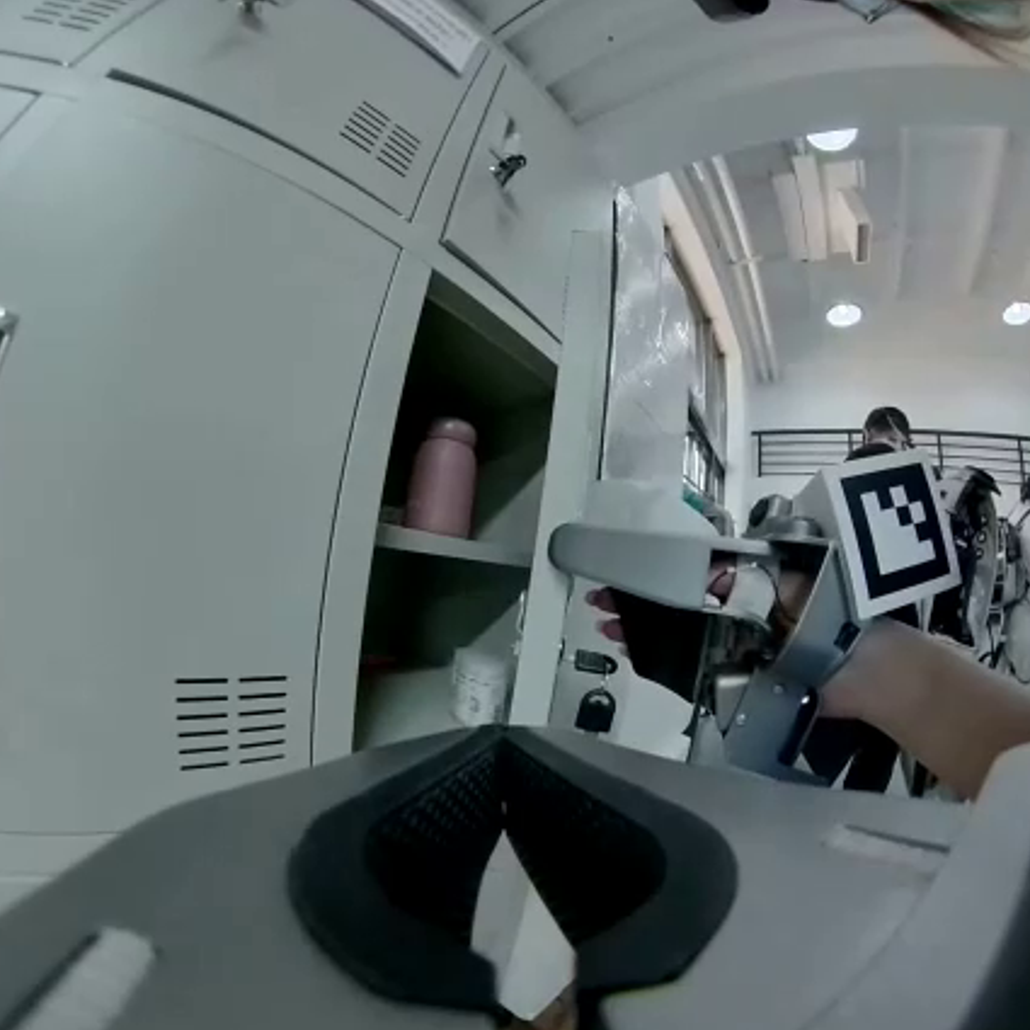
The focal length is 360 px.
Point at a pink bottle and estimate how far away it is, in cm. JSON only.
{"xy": [442, 485], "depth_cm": 39.3}
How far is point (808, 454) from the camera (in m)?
4.67
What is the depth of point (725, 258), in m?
3.40
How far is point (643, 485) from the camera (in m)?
0.49
